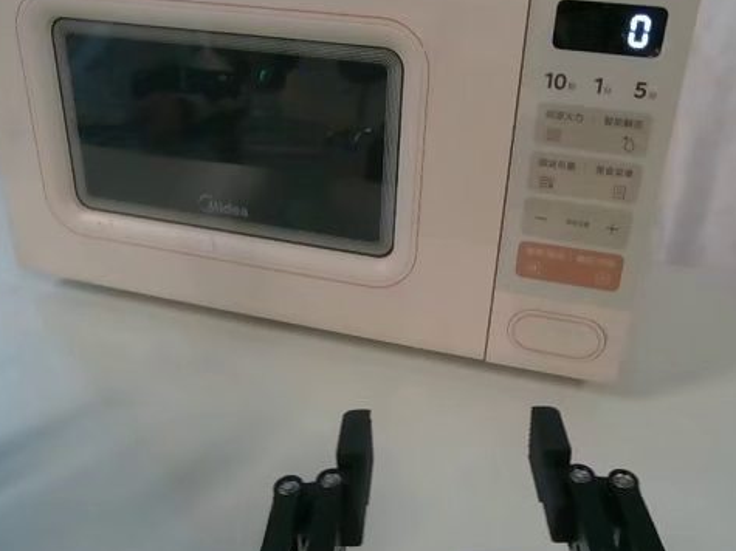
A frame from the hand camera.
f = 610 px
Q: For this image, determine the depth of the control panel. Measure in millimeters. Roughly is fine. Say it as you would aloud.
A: Three hundred twenty-two millimetres
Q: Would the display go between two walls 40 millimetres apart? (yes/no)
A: Yes
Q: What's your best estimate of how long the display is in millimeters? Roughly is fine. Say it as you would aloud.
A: Fifty-one millimetres
